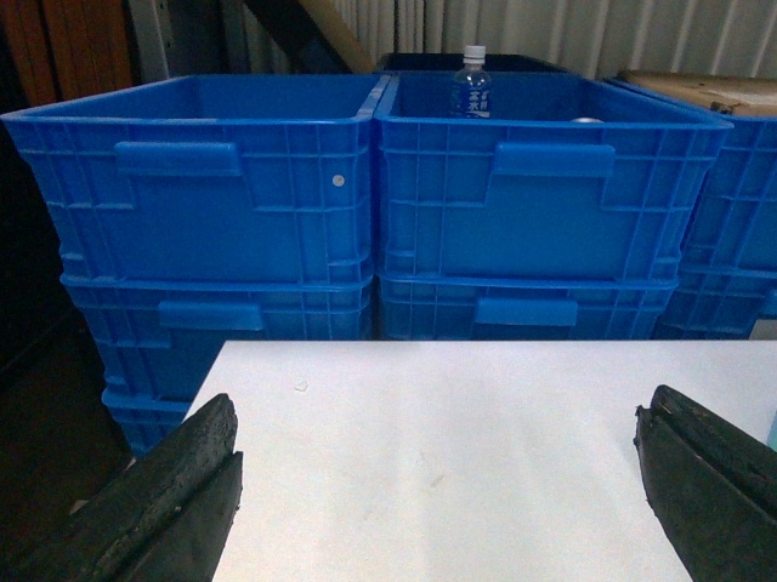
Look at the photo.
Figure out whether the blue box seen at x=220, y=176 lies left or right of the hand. Left.
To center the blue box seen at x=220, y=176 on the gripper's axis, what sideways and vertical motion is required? 6.2 inches left; 2.0 inches down.
